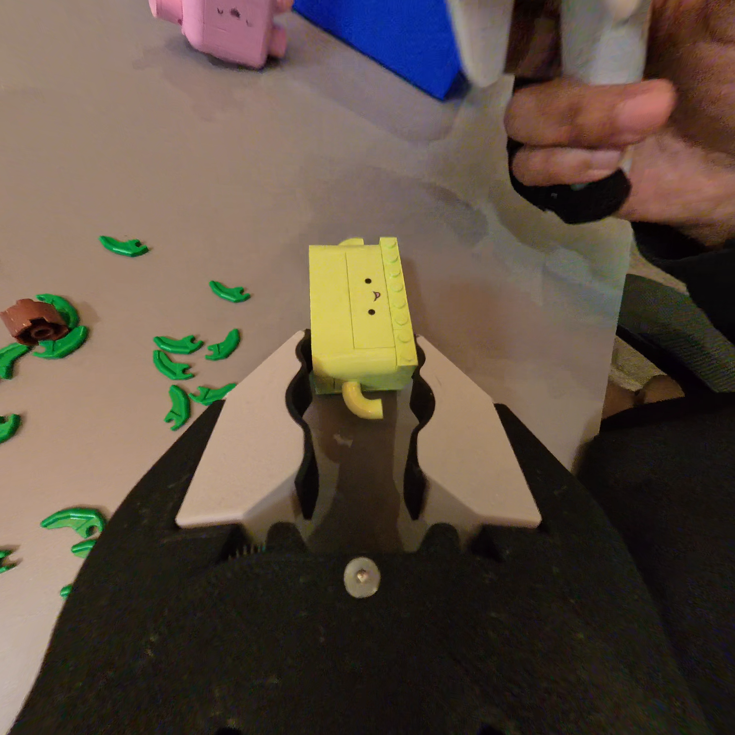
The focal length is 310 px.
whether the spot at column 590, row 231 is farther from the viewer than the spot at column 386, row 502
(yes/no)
Yes
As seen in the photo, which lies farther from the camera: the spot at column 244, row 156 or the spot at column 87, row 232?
The spot at column 244, row 156 is deeper.
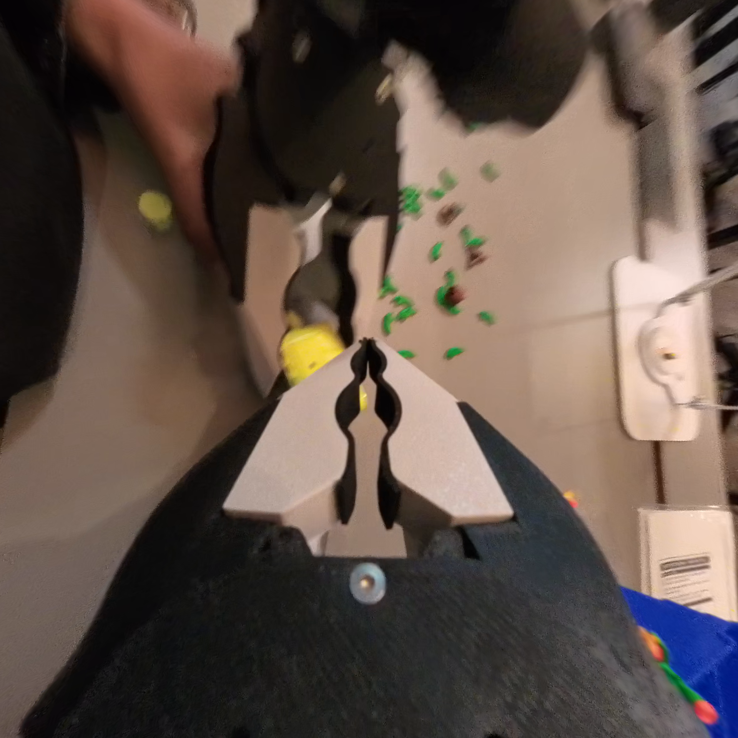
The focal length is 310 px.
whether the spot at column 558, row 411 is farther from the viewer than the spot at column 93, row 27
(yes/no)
Yes
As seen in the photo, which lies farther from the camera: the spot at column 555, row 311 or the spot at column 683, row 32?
The spot at column 683, row 32 is deeper.
